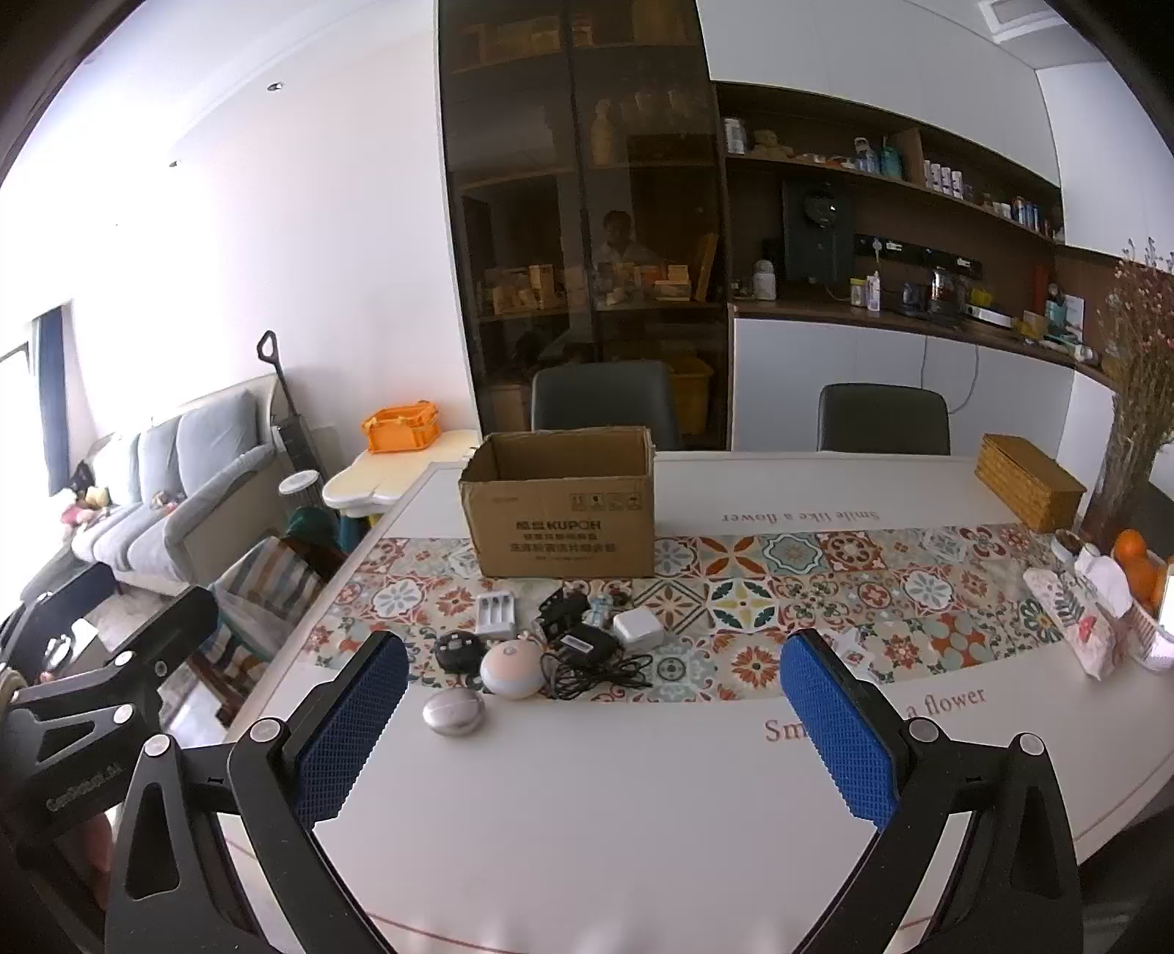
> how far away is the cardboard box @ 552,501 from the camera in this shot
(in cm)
51.3 cm
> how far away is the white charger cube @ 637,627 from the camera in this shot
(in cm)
46.4 cm
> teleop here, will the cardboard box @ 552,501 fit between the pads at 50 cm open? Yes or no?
Yes
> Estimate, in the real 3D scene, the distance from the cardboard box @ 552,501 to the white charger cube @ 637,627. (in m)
0.170 m
